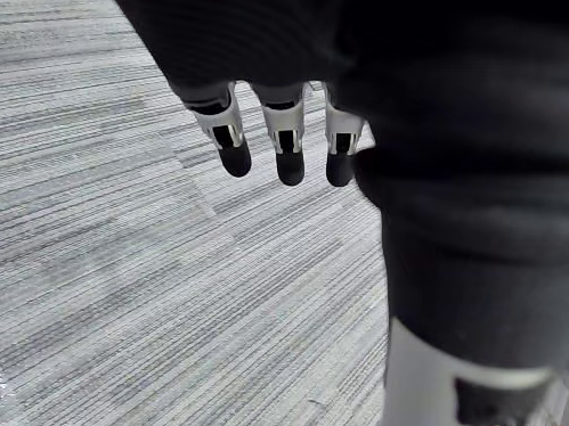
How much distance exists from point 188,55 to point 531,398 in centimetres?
10.5

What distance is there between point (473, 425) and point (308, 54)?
0.09 metres

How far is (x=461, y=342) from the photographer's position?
0.222 ft

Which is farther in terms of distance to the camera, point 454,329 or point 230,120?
point 230,120

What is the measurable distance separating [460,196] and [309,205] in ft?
2.24

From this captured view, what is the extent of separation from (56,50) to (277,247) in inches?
22.28

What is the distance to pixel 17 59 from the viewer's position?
66.1 cm

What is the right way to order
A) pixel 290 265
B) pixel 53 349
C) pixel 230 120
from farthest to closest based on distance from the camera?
pixel 290 265 → pixel 53 349 → pixel 230 120

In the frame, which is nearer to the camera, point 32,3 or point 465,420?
point 465,420

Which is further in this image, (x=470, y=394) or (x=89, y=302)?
(x=89, y=302)

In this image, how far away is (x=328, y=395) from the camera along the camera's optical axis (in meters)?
0.57

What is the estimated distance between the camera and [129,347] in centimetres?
50.3

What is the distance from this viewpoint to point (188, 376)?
1.682 feet

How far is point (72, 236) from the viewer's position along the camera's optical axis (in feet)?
1.80

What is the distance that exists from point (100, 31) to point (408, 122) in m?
0.88

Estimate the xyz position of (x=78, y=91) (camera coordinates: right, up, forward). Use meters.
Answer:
(-0.381, 0.223, 0.674)

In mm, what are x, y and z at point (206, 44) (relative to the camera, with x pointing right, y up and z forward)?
(-16, 36, 77)

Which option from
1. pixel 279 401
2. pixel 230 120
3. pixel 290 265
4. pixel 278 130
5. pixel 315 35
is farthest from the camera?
pixel 290 265

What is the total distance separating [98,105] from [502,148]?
752 mm

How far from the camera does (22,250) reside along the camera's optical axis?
1.696 feet

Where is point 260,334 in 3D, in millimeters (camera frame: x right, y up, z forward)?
(-41, -208, 580)

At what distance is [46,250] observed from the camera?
52.8 cm

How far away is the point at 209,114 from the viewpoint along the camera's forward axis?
133 mm
